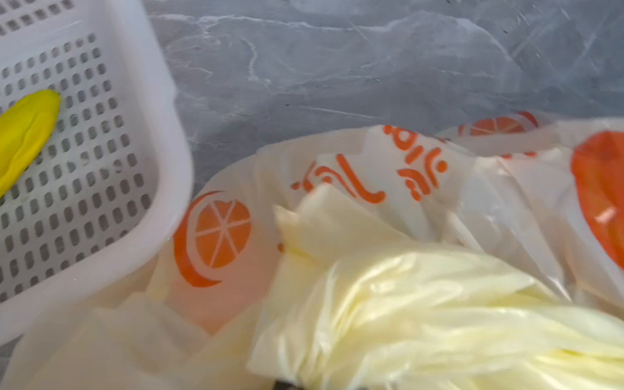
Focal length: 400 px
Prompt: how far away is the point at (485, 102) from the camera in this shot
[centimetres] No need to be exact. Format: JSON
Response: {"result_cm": 29}

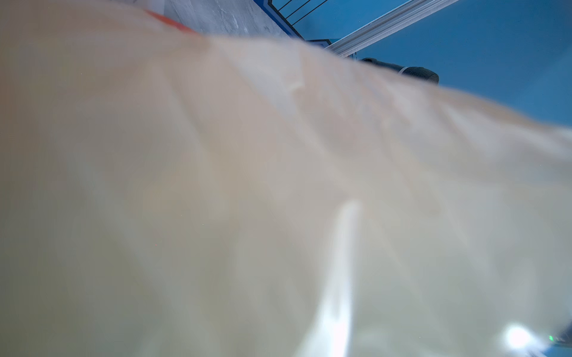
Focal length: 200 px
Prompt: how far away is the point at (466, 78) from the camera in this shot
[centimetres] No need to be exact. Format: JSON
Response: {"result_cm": 56}

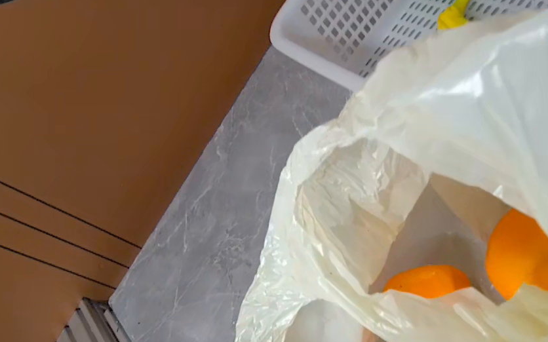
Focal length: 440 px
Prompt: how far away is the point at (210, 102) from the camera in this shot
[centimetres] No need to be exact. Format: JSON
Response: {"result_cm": 72}

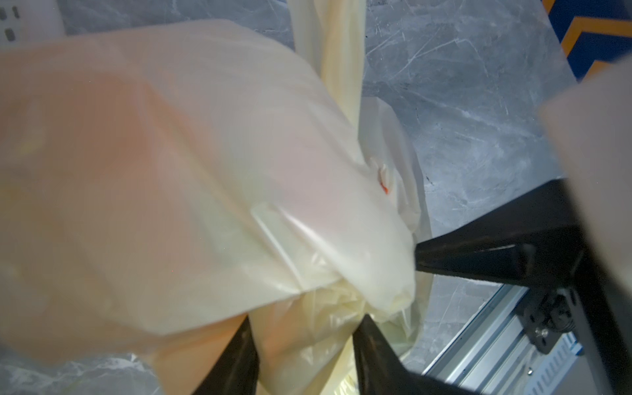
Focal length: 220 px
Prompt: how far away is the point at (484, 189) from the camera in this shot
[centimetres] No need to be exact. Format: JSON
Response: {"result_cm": 31}

